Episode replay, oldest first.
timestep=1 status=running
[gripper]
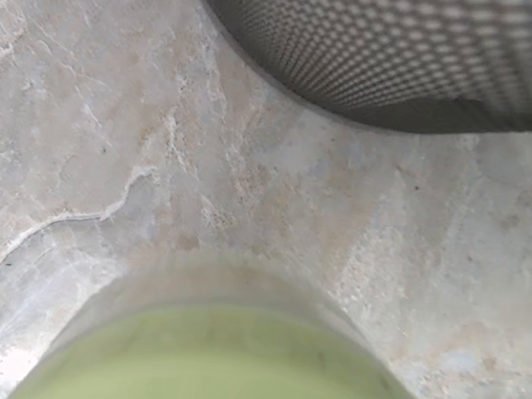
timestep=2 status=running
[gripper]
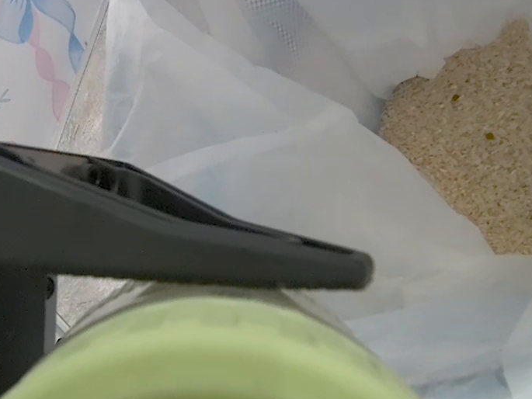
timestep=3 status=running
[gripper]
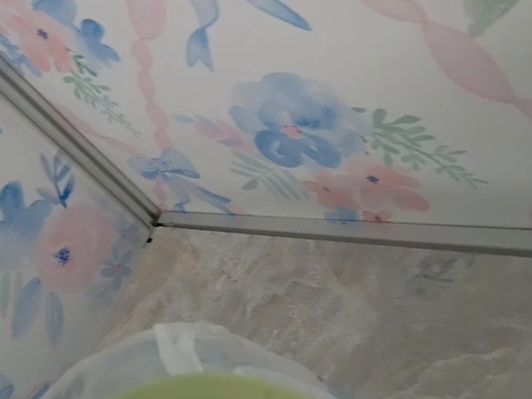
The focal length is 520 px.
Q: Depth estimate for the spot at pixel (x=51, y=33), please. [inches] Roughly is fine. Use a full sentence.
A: From where the picture was taken, the spot at pixel (x=51, y=33) is about 24 in away.
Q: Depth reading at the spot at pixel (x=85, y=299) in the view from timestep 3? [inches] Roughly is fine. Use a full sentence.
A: The spot at pixel (x=85, y=299) in the view from timestep 3 appears at a camera distance of 33 in.
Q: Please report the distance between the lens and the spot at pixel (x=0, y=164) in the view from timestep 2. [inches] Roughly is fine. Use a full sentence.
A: The distance between the camera and the spot at pixel (x=0, y=164) in the view from timestep 2 comes out to 3 in.
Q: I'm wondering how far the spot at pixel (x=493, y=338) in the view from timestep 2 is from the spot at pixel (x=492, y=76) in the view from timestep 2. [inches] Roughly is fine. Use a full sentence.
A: The segment joining the spot at pixel (x=492, y=76) in the view from timestep 2 and the spot at pixel (x=493, y=338) in the view from timestep 2 has a length of 10 in.
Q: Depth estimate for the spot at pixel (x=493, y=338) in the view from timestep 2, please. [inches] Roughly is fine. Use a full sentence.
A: The scene depth at the spot at pixel (x=493, y=338) in the view from timestep 2 is 6 in.
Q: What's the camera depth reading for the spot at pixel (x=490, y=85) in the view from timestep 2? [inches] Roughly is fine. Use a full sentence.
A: From where the picture was taken, the spot at pixel (x=490, y=85) in the view from timestep 2 is about 15 in away.
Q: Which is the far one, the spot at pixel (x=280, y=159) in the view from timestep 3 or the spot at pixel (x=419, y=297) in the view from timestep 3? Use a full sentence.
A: Of the spot at pixel (x=280, y=159) in the view from timestep 3 and the spot at pixel (x=419, y=297) in the view from timestep 3, the more distant from the viewpoint is the spot at pixel (x=280, y=159) in the view from timestep 3.
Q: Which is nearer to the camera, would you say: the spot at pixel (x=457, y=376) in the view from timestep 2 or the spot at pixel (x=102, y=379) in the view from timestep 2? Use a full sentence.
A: Of the spot at pixel (x=102, y=379) in the view from timestep 2 and the spot at pixel (x=457, y=376) in the view from timestep 2, the one nearer the lens is the spot at pixel (x=102, y=379) in the view from timestep 2.
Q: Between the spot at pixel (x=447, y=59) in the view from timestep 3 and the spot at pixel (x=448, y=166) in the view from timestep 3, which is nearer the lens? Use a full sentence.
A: Measured from the camera, the closer of the spot at pixel (x=448, y=166) in the view from timestep 3 and the spot at pixel (x=447, y=59) in the view from timestep 3 is the spot at pixel (x=447, y=59) in the view from timestep 3.
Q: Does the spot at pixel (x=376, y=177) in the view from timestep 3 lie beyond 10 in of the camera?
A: Yes.
